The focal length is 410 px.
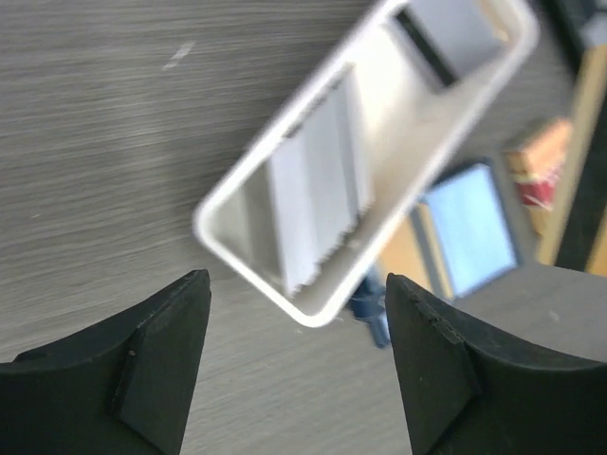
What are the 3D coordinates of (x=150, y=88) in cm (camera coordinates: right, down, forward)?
(-9.4, -8.5, 25.0)

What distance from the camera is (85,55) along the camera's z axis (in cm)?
23.5

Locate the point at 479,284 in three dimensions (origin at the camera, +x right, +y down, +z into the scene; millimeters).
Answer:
(152, 50, 352)

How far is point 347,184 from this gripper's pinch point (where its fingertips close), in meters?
0.110

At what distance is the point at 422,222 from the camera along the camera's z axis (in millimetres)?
325

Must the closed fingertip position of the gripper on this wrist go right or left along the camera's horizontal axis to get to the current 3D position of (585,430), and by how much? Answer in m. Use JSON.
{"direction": "right", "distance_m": 0.036}

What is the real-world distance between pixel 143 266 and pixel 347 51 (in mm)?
179

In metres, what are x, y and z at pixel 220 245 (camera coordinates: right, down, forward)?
(-0.043, 0.010, 0.212)

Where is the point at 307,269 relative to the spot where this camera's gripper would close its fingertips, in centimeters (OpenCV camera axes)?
(0.6, 0.6, 8.9)

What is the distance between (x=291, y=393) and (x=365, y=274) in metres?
0.104

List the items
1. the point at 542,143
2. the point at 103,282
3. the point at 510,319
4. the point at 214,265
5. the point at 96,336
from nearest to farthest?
the point at 96,336 < the point at 103,282 < the point at 214,265 < the point at 542,143 < the point at 510,319

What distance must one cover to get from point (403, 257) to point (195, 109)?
7.33 inches

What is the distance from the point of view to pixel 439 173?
0.344 metres

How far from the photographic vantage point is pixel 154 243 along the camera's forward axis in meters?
0.257

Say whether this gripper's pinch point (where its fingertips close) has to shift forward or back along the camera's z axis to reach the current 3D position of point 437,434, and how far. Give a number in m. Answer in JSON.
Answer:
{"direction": "back", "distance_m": 0.061}

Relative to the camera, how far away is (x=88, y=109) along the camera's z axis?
237 millimetres

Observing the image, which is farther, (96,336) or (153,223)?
(153,223)

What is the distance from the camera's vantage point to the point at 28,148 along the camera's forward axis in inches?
8.93

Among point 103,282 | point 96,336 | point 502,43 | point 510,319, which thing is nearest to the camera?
point 96,336

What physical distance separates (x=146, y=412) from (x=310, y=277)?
0.159 meters

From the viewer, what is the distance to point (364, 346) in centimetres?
32.6

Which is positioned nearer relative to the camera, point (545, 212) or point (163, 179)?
point (163, 179)

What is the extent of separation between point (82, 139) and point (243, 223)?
0.109m

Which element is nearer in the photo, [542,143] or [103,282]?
[103,282]

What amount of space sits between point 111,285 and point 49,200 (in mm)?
60

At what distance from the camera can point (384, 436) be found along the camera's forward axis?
341 millimetres

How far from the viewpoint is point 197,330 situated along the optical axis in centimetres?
12.6
